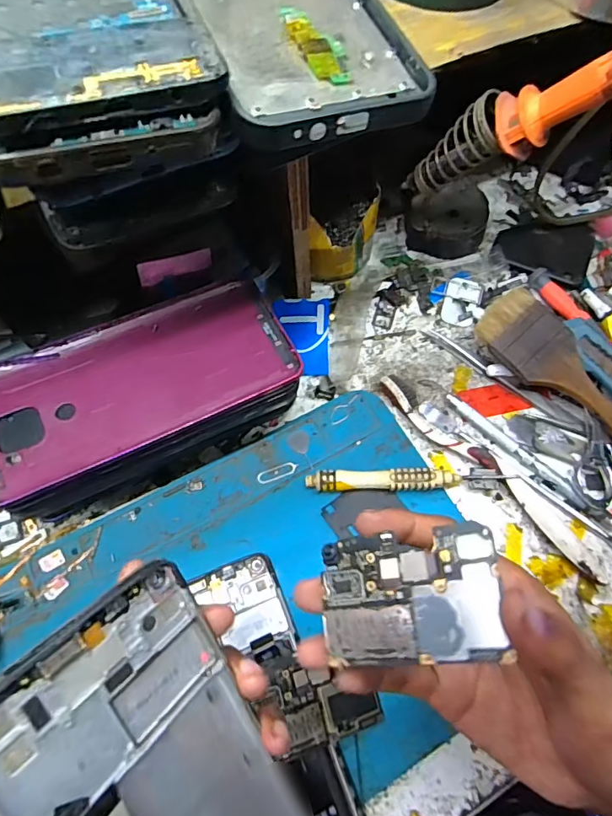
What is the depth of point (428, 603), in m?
0.17
